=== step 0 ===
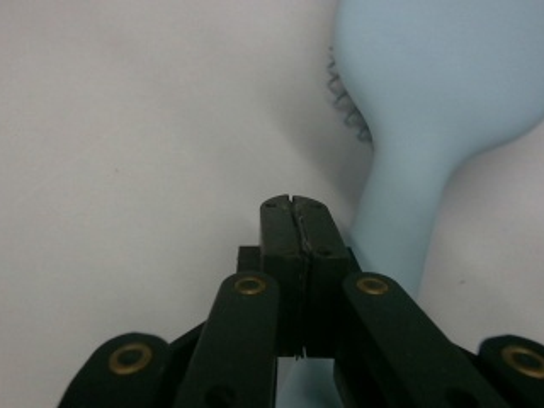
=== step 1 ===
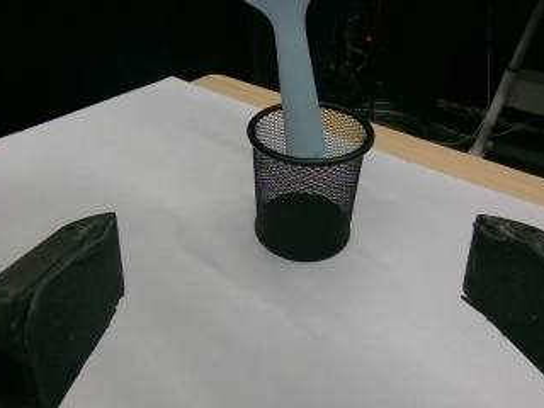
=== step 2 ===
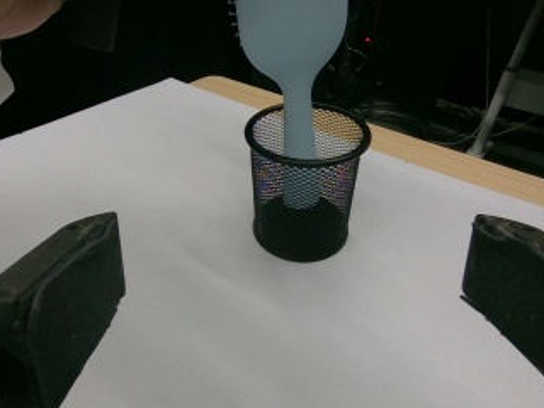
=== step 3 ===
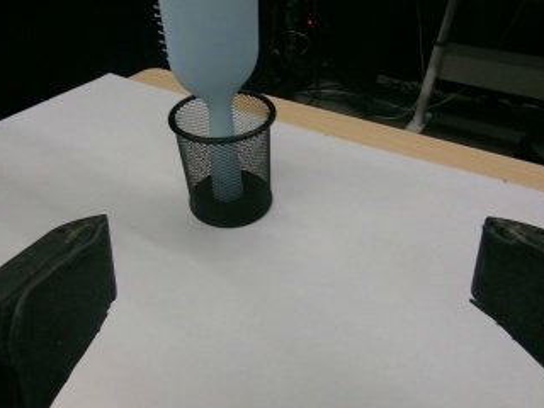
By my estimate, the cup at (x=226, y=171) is 30 cm from the camera.
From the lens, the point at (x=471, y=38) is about 152 cm away.
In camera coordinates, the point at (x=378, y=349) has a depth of 25 cm.
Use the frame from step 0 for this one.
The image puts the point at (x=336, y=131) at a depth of 13 cm.
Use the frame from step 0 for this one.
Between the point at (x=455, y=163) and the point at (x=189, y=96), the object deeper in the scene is the point at (x=189, y=96).
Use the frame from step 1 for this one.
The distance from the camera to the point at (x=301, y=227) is 27 cm.
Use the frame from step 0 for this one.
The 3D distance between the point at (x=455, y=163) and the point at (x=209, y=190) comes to 7 cm.
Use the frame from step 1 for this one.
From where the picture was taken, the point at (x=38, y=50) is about 70 cm away.
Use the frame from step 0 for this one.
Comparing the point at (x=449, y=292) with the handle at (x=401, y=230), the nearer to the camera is the handle at (x=401, y=230).
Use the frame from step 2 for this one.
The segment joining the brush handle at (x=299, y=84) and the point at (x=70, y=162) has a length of 29 cm.
